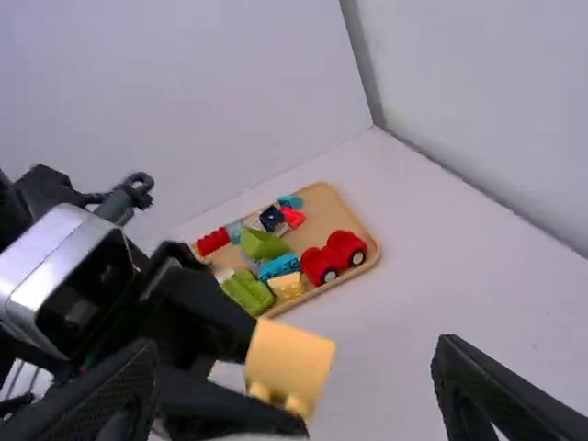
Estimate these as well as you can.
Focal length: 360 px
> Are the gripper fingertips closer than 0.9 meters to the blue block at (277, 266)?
yes
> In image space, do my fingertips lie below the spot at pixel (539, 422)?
no
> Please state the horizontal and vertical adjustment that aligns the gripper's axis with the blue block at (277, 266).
0.028 meters to the left, 0.215 meters down
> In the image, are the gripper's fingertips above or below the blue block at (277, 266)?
below
